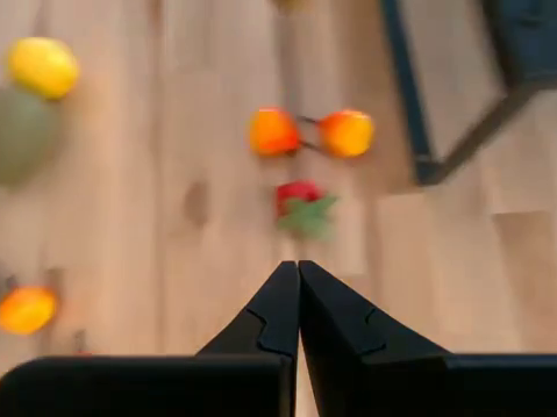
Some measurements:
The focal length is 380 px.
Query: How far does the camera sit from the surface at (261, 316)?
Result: I'd estimate 7.0 cm.
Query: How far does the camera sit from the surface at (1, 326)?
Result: I'd estimate 25.2 cm.
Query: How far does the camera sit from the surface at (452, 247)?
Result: I'd estimate 24.5 cm.
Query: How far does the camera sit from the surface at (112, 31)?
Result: I'd estimate 30.5 cm.
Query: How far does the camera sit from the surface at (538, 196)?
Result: I'd estimate 24.9 cm.
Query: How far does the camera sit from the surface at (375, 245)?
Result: I'd estimate 24.9 cm.
